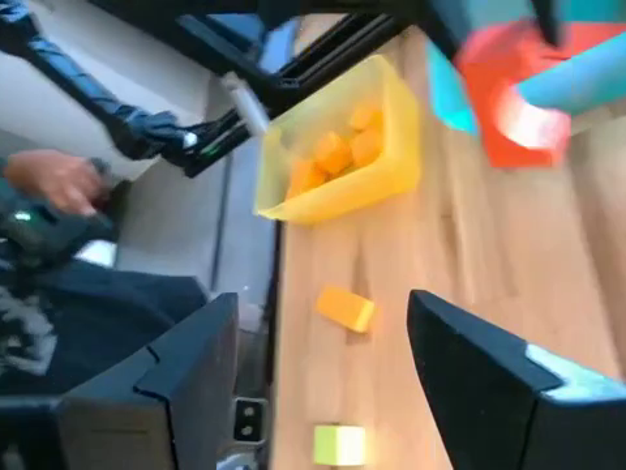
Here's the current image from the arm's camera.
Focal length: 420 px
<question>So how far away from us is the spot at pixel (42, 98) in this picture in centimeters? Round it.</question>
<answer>290 cm</answer>
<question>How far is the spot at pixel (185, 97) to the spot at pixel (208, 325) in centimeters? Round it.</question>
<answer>337 cm</answer>
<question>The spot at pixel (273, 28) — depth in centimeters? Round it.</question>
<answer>22 cm</answer>
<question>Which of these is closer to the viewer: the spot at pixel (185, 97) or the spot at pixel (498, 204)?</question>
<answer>the spot at pixel (498, 204)</answer>
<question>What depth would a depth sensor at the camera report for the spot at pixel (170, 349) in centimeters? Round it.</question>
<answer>7 cm</answer>
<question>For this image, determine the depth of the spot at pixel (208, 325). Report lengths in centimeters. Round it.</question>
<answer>8 cm</answer>
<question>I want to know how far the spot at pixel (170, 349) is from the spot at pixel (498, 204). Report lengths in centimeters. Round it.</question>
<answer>33 cm</answer>
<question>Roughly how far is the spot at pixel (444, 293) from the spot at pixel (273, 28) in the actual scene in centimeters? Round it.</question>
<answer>25 cm</answer>
